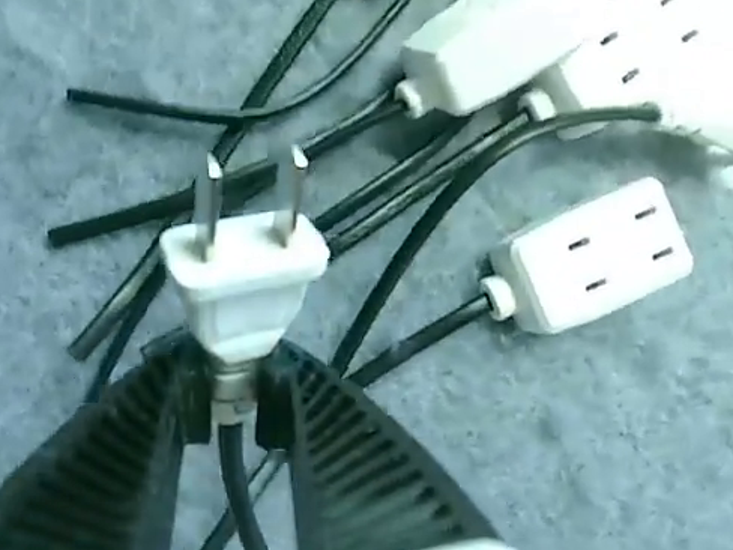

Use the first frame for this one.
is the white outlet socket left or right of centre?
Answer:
right
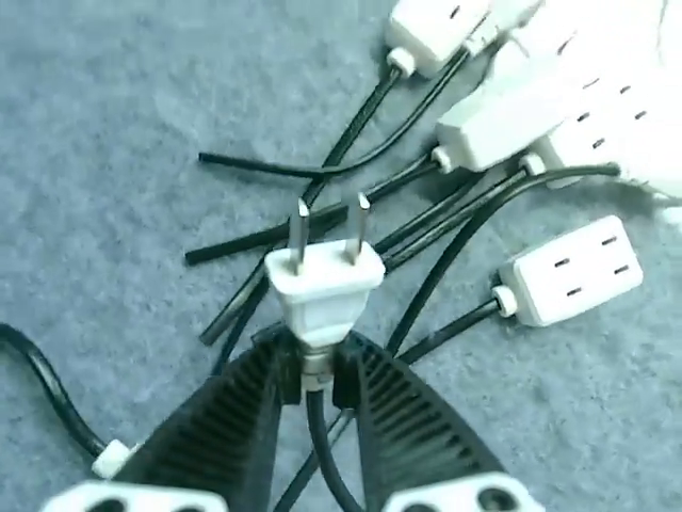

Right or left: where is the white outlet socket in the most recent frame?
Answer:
right
